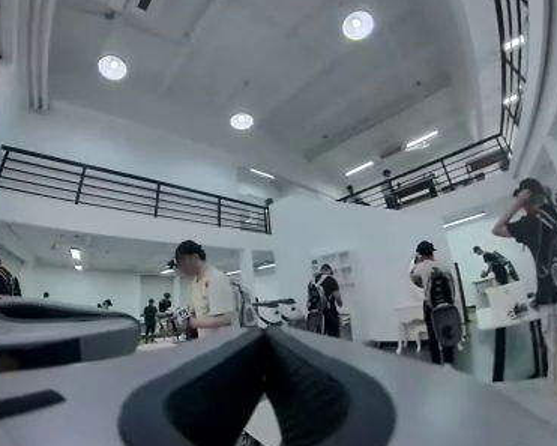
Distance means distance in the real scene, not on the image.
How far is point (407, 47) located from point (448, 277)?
15.660 ft

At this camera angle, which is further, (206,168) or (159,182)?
(206,168)

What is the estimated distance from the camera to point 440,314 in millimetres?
2191

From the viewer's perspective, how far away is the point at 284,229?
17.308 feet

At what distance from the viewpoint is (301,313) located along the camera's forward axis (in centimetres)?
466.5

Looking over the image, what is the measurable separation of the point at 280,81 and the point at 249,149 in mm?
1983

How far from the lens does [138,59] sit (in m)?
3.45

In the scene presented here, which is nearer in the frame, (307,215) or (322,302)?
(322,302)

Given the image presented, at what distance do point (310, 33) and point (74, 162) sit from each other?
5055 millimetres

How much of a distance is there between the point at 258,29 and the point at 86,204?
14.484 ft

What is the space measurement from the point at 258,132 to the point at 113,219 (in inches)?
172.70

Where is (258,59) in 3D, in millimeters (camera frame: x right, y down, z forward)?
(-380, -3377, 4021)

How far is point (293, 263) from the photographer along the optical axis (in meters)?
4.98

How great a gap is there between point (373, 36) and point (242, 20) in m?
2.64

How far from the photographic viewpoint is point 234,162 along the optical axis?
5806mm

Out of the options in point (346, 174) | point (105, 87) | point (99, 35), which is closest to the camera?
point (99, 35)

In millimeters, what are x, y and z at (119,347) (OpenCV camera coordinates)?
(-83, 66, 96)

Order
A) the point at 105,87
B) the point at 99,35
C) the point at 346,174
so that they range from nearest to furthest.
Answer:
1. the point at 99,35
2. the point at 105,87
3. the point at 346,174

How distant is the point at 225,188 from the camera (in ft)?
17.86

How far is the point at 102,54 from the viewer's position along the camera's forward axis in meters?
3.09

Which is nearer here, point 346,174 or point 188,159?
point 188,159

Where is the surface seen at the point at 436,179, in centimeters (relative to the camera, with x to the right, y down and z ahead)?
(377.1, -100.8, 476.5)

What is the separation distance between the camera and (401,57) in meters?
4.05
